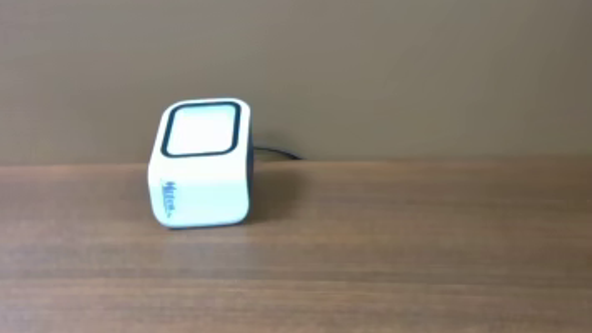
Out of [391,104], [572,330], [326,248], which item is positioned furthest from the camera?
[391,104]

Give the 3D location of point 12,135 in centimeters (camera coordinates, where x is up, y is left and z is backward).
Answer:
(3.7, 33.7, -70.0)

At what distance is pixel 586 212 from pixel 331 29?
0.318 m

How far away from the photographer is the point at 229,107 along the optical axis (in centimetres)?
57.6

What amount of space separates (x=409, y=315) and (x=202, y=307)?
0.508ft

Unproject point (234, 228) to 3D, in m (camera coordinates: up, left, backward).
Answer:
(-0.059, 0.055, -0.517)

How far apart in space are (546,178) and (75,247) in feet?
1.533

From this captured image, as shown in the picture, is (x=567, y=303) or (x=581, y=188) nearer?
(x=567, y=303)

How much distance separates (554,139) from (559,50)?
102 millimetres

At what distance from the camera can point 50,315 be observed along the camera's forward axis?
427mm

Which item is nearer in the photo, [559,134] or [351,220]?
[351,220]

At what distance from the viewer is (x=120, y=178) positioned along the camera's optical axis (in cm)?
64.6

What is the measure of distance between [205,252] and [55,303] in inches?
4.70

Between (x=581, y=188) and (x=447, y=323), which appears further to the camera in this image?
(x=581, y=188)

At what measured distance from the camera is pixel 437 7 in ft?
1.805

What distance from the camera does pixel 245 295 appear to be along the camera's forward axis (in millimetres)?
424

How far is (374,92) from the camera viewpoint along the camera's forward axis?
60.1 centimetres

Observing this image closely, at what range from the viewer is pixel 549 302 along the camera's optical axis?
1.222 feet

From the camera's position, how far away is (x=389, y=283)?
41.6cm

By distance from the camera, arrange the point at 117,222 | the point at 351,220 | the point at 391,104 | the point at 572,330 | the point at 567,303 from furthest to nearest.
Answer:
the point at 391,104 → the point at 117,222 → the point at 351,220 → the point at 567,303 → the point at 572,330

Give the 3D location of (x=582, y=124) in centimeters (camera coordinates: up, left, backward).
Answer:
(4.9, -32.4, -57.4)

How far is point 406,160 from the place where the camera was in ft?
2.042

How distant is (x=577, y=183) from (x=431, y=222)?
17.2 centimetres
